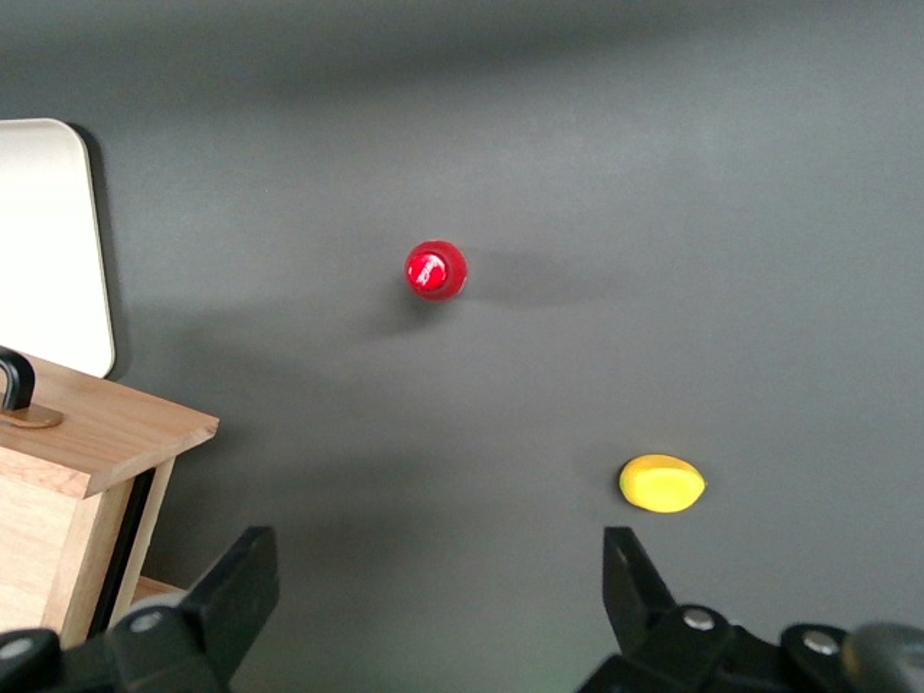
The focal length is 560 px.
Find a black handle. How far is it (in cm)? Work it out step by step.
Position in the image: (20, 376)
Edges: (17, 352), (17, 409)
Size in the image = 409 - 352 = 57 px
Physical size: about 3.4 cm
Depth = focal length * physical size / size in the image = 560 * 3.4 / 57 = 33.4 cm
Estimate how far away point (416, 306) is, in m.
0.585
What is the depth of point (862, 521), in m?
0.616
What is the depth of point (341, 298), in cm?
58.3
